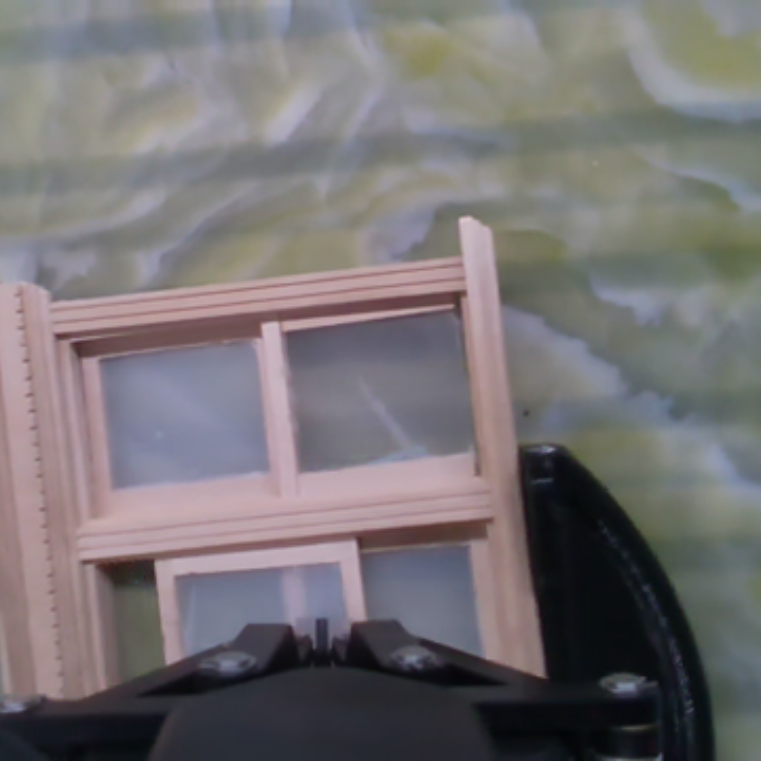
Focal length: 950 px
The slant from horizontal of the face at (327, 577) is 11 deg.
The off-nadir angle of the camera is 4 deg.
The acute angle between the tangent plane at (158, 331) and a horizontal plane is 54 deg.
